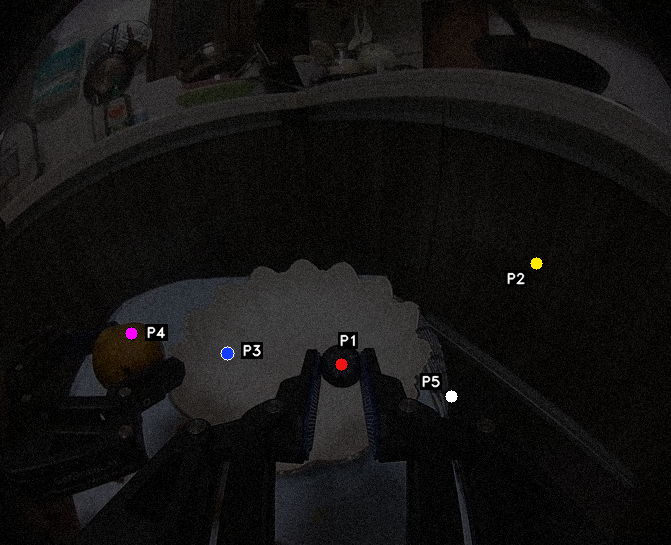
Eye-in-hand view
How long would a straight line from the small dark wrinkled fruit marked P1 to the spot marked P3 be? Roughly 9.8 inches
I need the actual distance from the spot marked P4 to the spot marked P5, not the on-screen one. Roughly 20.7 inches
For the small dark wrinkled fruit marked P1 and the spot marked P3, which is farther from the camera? The spot marked P3
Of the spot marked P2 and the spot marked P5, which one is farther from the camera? The spot marked P5
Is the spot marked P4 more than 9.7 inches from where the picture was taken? No
